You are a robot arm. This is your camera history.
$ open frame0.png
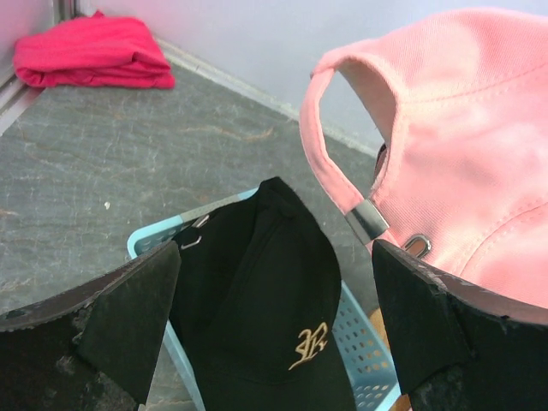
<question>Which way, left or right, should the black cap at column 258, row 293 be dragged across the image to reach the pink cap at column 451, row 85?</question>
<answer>right</answer>
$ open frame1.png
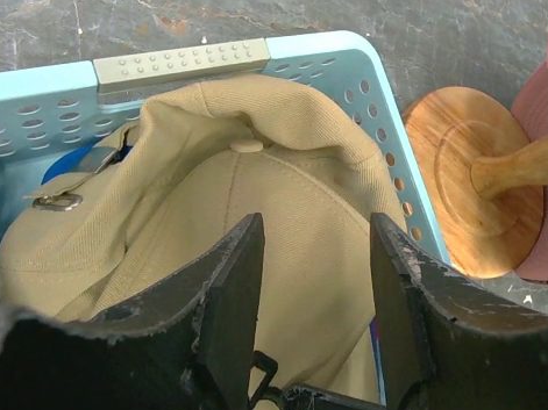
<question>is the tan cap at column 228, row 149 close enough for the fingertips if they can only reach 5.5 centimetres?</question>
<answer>no</answer>
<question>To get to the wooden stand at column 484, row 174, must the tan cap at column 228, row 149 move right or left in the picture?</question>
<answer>right</answer>
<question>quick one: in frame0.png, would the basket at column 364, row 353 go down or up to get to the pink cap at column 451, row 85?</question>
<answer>up</answer>
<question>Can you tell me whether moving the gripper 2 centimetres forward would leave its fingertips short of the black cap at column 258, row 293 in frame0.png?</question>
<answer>yes</answer>
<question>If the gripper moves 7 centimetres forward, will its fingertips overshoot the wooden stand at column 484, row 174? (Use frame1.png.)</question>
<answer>no</answer>
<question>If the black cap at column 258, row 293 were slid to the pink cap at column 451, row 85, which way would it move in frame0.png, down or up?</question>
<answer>up</answer>
